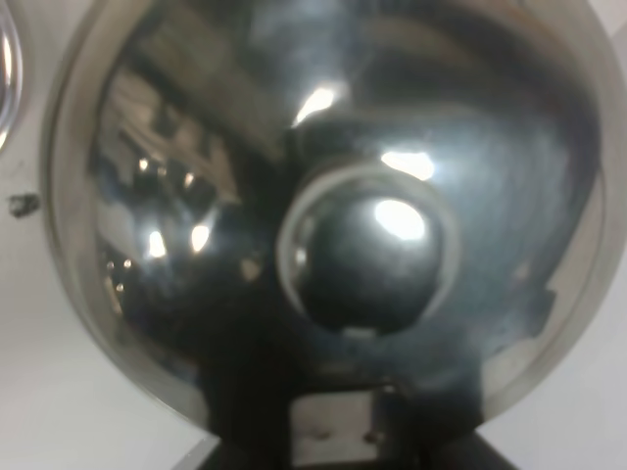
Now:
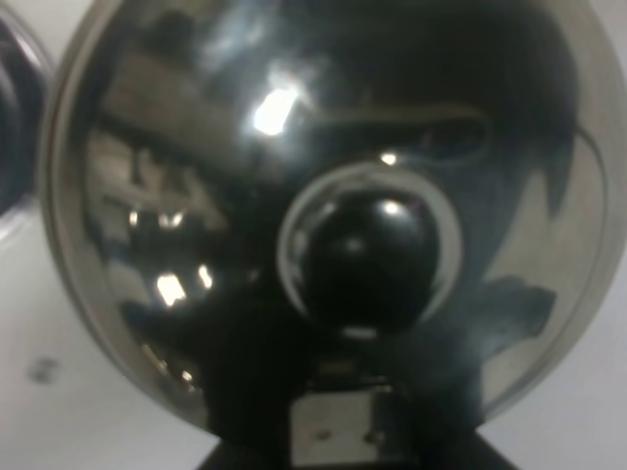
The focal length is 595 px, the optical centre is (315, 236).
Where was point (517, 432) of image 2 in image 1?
out of view
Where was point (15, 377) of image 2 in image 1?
out of view
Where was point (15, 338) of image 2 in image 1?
out of view
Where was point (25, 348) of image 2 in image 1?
out of view
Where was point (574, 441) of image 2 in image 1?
out of view
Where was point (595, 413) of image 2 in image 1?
out of view
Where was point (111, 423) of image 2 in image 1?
out of view
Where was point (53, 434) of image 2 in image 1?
out of view
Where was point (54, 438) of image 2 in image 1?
out of view
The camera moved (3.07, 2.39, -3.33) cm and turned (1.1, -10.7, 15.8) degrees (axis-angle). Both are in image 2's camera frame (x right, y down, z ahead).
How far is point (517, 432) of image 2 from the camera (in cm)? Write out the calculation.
Match in image 1: out of view, so can't triangulate
Depth by eye ≈ 34.0 cm
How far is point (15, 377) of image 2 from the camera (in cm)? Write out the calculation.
Match in image 1: out of view, so can't triangulate
Depth by eye ≈ 23.9 cm
